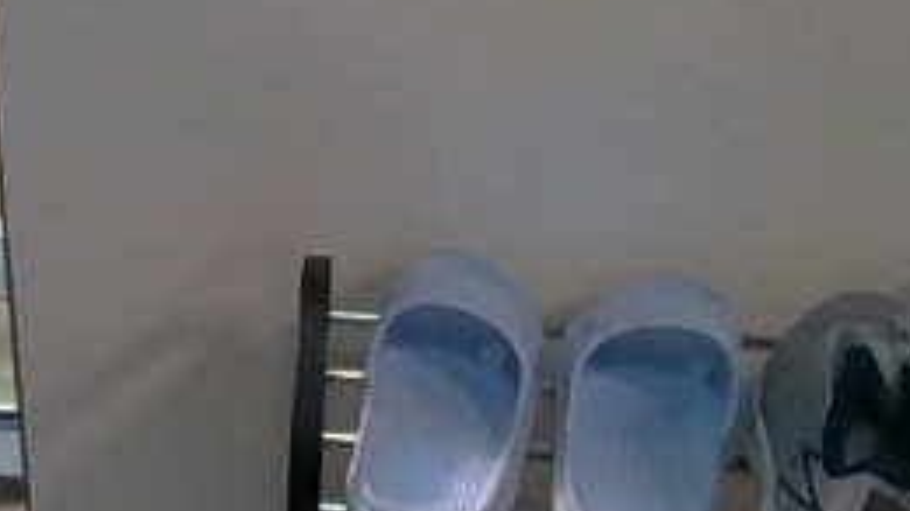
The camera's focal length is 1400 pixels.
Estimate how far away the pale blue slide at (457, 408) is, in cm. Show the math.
Physical size ≈ 8.8 cm
Opposite edges: (365, 389), (530, 423)
Size in pixels = √((530 - 365)² + (423 - 389)²) = 168 px
Distance from the camera = focal length · physical size / size in pixels = 1400 · 8.8 / 168 = 73.3 cm
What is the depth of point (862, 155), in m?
0.69
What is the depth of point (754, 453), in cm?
71.5
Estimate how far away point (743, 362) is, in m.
0.72
